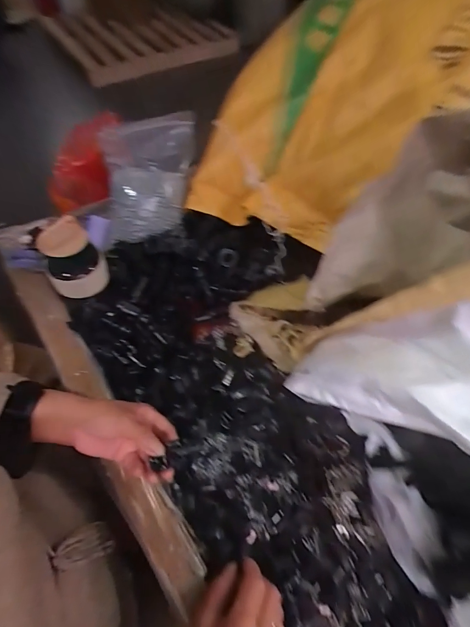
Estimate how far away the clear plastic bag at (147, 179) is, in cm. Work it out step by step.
Opposite edges: (147, 119), (147, 237)
Physical size ≈ 19.0 cm
Size in pixels = 237 - 119 = 118 px
Focal length ≈ 330 px
Distance = focal length × physical size / size in pixels = 330 × 19.0 / 118 = 53.1 cm
